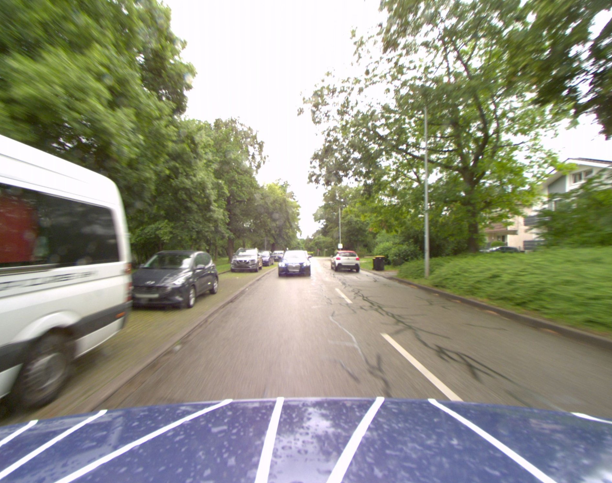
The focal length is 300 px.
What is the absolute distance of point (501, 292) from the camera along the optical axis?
8490 millimetres

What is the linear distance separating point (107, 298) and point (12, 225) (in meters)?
1.44

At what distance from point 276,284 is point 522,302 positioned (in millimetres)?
9067

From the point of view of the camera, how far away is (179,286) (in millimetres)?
7120

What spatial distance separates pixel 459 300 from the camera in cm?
967

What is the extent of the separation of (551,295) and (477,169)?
30.4 ft

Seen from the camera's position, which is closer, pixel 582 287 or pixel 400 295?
pixel 582 287

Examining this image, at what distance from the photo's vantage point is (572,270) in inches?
313

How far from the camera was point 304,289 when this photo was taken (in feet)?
39.6

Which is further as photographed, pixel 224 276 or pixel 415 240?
pixel 415 240

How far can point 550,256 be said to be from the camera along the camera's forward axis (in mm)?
9645

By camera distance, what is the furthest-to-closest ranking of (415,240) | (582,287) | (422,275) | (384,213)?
(415,240), (384,213), (422,275), (582,287)

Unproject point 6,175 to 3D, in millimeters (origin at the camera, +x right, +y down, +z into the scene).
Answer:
(-2672, -594, 2422)

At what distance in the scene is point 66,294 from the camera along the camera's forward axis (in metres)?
2.90

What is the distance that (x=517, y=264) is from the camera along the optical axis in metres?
9.66

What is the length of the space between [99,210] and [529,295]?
29.6 feet

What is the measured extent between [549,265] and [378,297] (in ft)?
15.2

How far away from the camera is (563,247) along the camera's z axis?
11.0 meters

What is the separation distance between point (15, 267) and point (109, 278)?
4.22 ft

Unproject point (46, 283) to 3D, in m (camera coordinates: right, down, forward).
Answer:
(-2.56, 0.41, 2.68)

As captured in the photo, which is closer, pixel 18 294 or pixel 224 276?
pixel 18 294

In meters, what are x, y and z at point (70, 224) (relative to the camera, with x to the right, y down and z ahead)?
(-2.63, -0.19, 3.08)

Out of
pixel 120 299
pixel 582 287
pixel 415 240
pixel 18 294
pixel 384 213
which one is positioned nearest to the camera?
pixel 18 294
